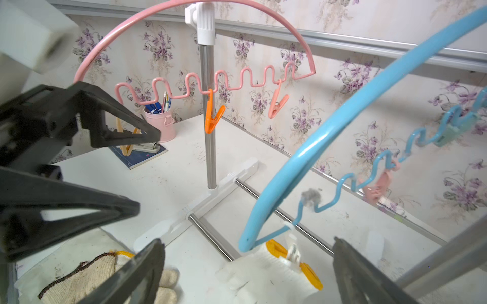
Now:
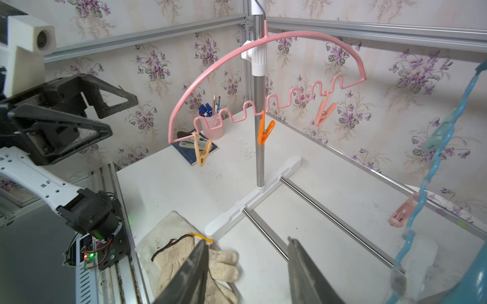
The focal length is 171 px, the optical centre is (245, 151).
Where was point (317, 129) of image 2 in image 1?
[274, 134]
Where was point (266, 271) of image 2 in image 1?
[214, 289]
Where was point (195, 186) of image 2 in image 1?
[131, 192]
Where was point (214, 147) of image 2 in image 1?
[162, 149]
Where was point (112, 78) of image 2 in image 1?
[18, 50]
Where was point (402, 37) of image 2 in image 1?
[344, 44]
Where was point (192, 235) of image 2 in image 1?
[115, 254]
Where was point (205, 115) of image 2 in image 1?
[153, 112]
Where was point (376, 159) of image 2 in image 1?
[327, 162]
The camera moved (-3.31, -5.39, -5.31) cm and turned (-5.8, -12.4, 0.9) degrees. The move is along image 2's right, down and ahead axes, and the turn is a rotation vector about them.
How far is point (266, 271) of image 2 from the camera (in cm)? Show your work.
Same point in image 1: (214, 289)
Lens distortion: small, but non-square pixels can throw off triangulation
Depth by eye ~ 40.6 cm
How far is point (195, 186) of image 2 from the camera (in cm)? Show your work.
Same point in image 1: (131, 192)
Lens distortion: small
Without the rotation = (131, 192) rotated by (5.8, 12.4, -0.9) degrees = (180, 172)
Shift in x = 180 - 195 = -15 px
Pixels from centre = 180 - 245 = -65 px
Depth = (focal length * move right - pixels from centre * move ahead) / shift = (171 * (-3.31) - (-65) * (-5.31)) / (-15) = (-566.01 - 345.15) / (-15) = -911.16 / (-15) = 60.7 cm
